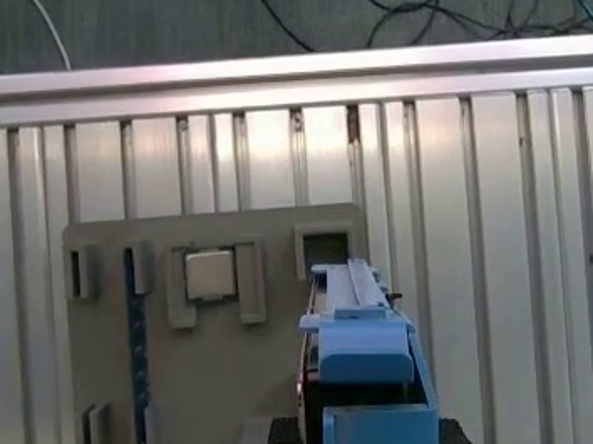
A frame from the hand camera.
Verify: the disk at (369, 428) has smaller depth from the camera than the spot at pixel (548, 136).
Yes
